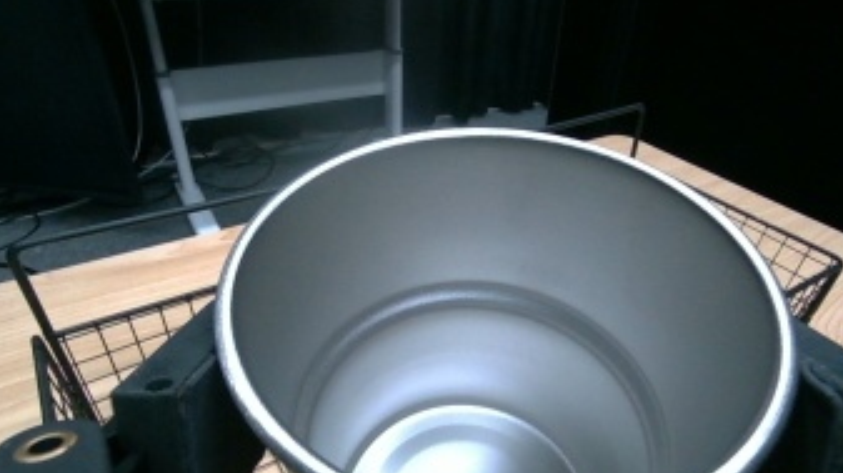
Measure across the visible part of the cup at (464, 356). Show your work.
Real size: about 6.4 cm
Opposite edges: (221, 356), (794, 356)
Apparent size = 794 - 221 = 573 px
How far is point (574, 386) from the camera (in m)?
0.111
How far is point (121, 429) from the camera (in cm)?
6.2
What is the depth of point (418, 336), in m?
0.114
